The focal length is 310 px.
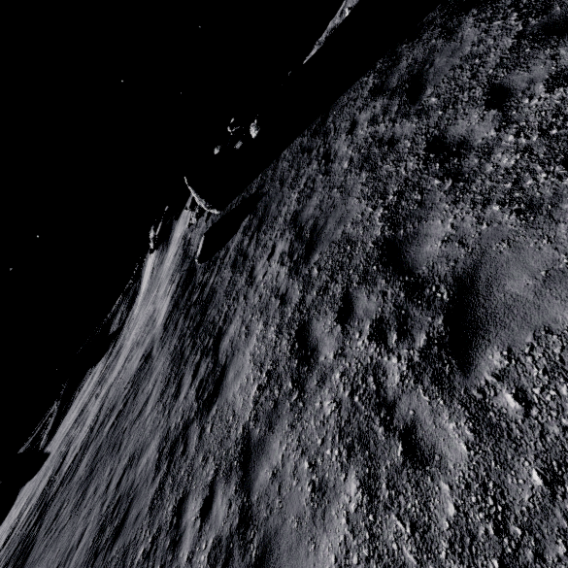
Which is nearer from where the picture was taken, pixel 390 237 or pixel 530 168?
pixel 530 168

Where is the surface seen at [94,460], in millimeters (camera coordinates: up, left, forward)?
(-7289, 7836, 13099)

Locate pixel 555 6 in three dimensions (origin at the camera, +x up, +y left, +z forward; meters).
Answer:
(4.34, -4.24, 4.72)

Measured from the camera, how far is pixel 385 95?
776cm

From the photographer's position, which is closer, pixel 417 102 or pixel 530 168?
pixel 530 168

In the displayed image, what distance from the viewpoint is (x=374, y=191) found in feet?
20.4

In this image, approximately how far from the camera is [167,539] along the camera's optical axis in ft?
19.4

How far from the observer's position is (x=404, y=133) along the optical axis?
6.34 metres

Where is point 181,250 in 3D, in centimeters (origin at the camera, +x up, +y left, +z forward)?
(218, 664, 2012)

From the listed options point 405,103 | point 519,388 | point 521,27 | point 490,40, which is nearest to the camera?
point 519,388

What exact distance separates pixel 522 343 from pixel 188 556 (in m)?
5.88

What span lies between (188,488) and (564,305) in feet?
22.3

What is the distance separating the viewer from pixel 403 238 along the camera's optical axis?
492cm

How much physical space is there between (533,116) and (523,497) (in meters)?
4.52

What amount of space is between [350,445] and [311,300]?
110 inches

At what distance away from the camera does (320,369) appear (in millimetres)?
4919

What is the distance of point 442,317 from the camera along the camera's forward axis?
12.0 ft

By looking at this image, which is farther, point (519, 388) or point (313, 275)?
point (313, 275)

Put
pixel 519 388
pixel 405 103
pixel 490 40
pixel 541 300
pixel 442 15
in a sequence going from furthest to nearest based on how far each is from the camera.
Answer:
pixel 442 15 > pixel 405 103 > pixel 490 40 > pixel 541 300 > pixel 519 388

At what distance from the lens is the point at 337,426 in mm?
4087

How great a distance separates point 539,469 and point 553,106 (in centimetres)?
429

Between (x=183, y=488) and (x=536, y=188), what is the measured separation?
7770mm

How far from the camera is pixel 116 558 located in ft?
23.5
